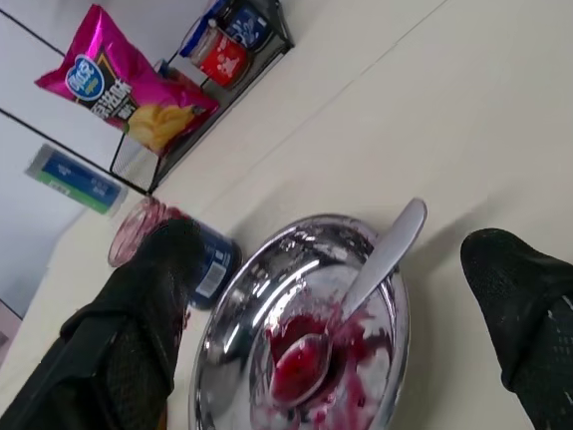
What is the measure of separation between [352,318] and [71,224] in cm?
90.6

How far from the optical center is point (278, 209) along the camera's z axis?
297 mm

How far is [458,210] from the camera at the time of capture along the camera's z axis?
0.593 ft

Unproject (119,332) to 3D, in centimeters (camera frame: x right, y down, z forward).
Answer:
(-2.7, 1.9, 6.3)

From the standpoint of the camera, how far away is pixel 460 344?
0.146 meters

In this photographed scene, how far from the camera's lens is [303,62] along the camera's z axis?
405 millimetres

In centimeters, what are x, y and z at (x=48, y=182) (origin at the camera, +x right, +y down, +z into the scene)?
(-37.5, -5.2, 62.1)

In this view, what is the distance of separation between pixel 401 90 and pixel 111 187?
0.556m

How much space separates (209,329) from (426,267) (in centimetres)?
12.9

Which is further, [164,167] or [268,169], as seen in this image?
[164,167]

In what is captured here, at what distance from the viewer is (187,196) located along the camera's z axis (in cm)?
45.5

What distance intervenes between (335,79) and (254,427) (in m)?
0.269

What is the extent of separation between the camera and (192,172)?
48.6cm

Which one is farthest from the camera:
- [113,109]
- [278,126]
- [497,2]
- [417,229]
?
[113,109]

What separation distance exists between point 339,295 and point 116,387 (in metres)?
0.152

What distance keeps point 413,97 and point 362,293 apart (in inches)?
5.62

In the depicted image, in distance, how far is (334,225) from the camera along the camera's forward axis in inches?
7.94

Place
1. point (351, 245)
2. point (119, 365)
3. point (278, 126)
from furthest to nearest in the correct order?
1. point (278, 126)
2. point (351, 245)
3. point (119, 365)

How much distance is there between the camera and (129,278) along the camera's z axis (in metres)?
0.075

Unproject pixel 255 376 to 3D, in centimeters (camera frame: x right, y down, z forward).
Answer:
(-1.7, 8.9, 21.6)

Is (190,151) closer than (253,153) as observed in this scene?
No

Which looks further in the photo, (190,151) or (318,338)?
(190,151)

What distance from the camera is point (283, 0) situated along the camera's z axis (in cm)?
56.7
